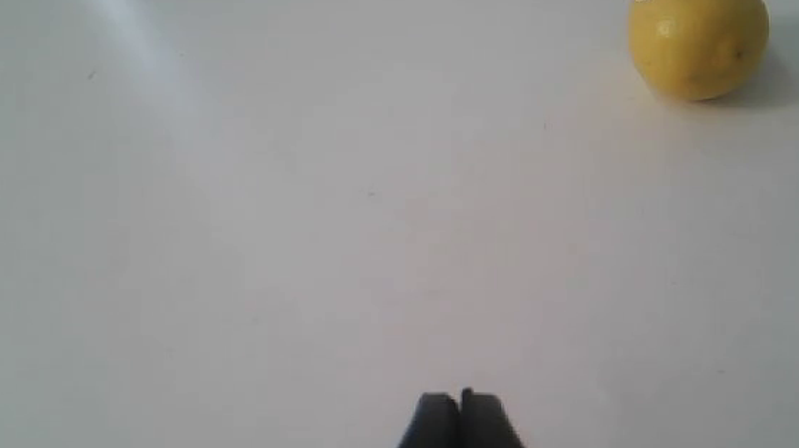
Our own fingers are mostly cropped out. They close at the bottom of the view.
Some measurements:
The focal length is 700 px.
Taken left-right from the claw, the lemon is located 99 mm to the right.
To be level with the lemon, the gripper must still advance 201 mm.
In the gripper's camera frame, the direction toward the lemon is up.
